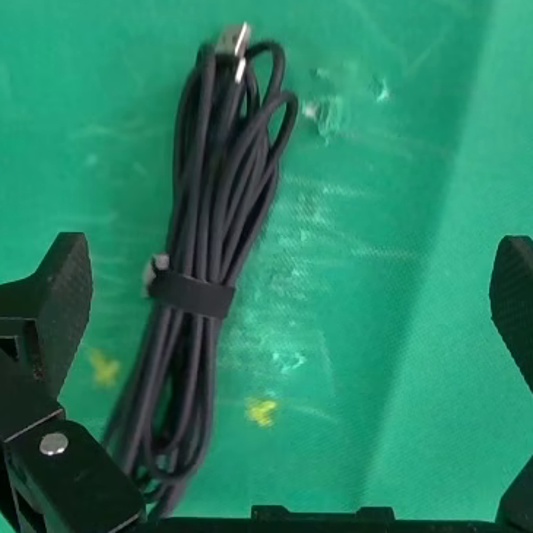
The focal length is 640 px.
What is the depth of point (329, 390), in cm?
24.4
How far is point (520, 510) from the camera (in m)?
0.075
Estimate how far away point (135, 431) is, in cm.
21.9
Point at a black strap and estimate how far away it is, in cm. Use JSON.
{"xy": [184, 294], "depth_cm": 21.7}
